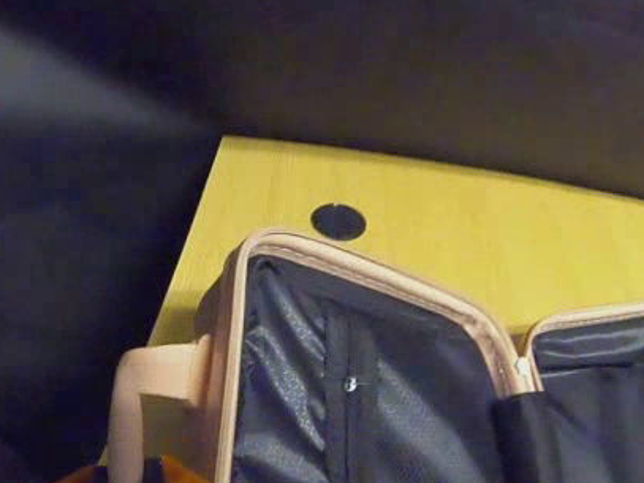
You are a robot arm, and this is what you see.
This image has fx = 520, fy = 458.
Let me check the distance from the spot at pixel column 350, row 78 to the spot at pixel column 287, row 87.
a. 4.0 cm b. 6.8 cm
b
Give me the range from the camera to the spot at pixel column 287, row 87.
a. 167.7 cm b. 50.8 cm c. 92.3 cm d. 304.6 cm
b
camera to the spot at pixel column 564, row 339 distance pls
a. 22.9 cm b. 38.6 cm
b
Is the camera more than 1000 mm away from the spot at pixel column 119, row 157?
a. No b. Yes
a
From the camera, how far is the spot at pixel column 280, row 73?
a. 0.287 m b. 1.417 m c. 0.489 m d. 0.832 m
c
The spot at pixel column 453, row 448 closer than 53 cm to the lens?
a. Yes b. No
a
